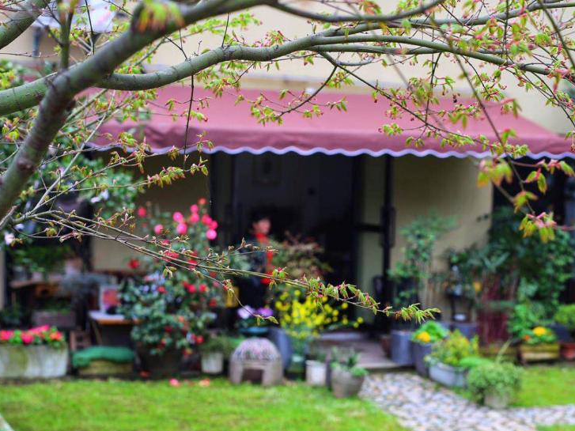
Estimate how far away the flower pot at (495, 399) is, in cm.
952.3
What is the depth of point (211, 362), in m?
10.617
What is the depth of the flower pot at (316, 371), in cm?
1036.7
